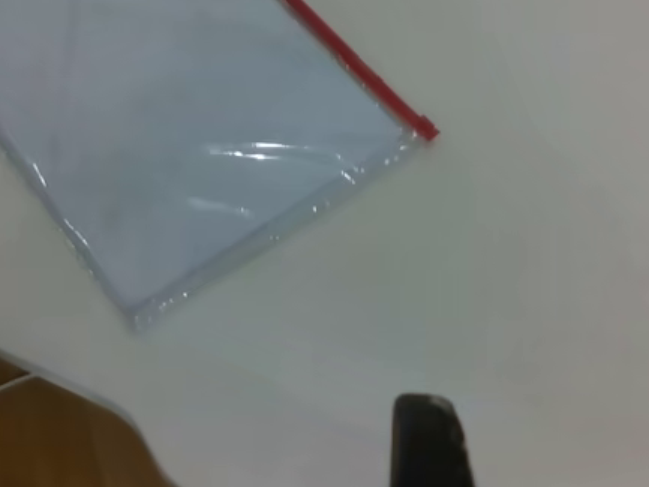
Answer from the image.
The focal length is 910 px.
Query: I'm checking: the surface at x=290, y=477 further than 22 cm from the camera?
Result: Yes.
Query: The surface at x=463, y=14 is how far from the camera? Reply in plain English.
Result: That's 65.6 cm.
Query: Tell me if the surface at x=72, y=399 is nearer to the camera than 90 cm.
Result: Yes.
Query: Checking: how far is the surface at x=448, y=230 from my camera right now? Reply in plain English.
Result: The depth is 57.3 cm.
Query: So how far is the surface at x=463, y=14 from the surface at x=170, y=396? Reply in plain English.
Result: Estimated: 34.5 cm.
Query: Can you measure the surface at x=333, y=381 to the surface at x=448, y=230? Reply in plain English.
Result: About 12.5 cm.
